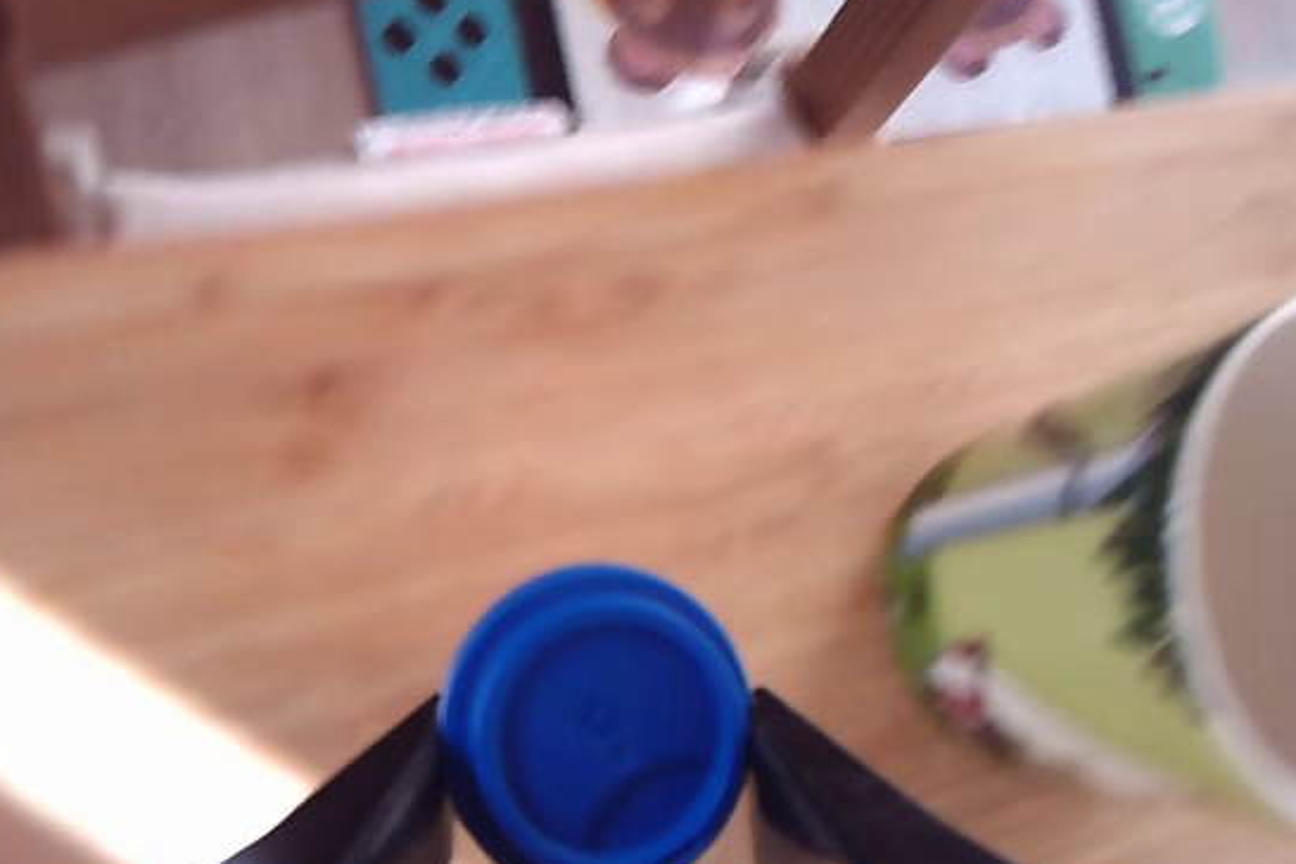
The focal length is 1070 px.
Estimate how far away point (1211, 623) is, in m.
0.149
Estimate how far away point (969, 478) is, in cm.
20.8
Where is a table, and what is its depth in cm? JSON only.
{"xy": [497, 409], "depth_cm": 20.6}
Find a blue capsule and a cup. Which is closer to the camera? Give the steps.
Blue capsule: pixel (594, 729), depth ≈ 11.3 cm
Cup: pixel (1126, 611), depth ≈ 16.0 cm
Compare the depths: 11.3 < 16.0
Closer: blue capsule
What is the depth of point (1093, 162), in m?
0.255
